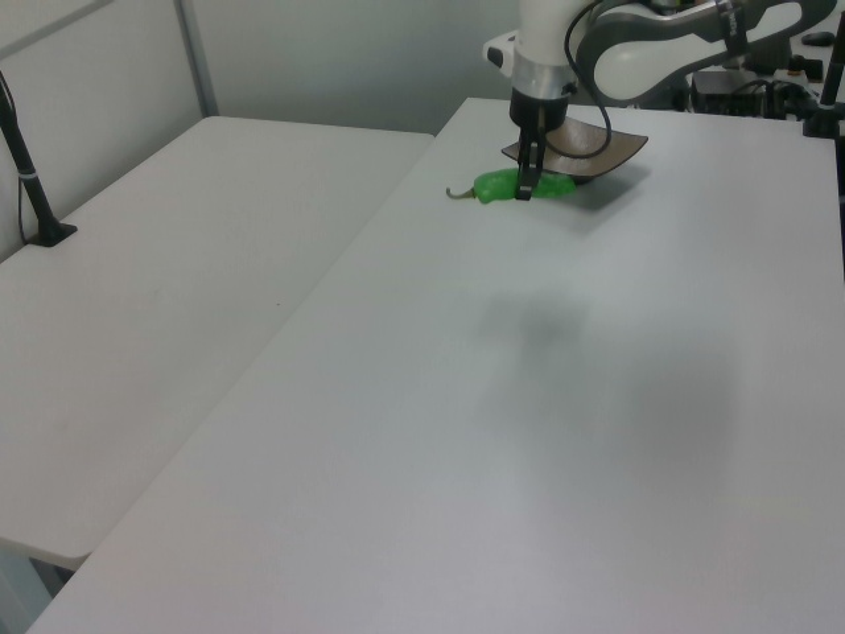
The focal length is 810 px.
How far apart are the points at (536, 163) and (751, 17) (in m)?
0.325
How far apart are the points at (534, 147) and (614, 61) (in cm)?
22.6
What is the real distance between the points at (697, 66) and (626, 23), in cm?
9.0
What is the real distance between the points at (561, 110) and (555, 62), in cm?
8.4
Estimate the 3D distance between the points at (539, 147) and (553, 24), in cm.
17.8
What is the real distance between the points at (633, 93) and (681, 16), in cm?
9.0
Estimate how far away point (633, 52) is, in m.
0.854
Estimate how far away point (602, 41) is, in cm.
86.3
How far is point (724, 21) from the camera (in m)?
0.825
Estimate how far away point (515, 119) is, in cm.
106.5
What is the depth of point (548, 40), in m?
0.956
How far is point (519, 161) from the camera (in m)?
1.116
